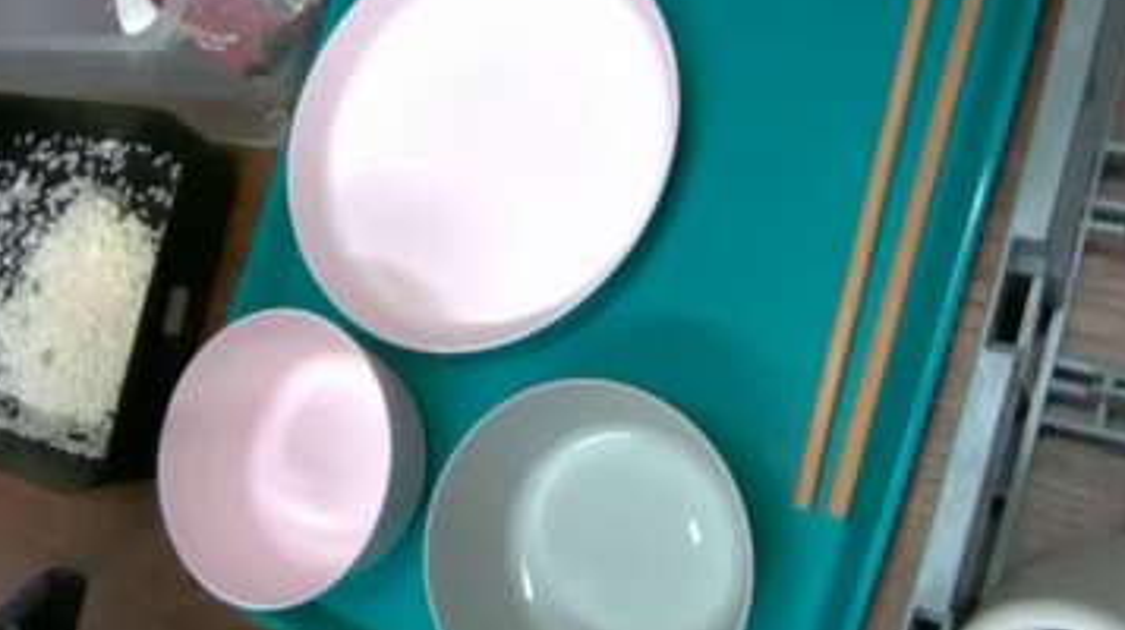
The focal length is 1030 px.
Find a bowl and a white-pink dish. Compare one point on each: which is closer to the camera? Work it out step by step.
Bowl: pixel (587, 540), depth ≈ 39.0 cm
White-pink dish: pixel (483, 127), depth ≈ 44.2 cm
Compare the depths: 39.0 < 44.2
Answer: bowl
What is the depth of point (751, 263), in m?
0.384
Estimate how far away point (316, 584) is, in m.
0.423
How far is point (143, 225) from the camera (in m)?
0.530
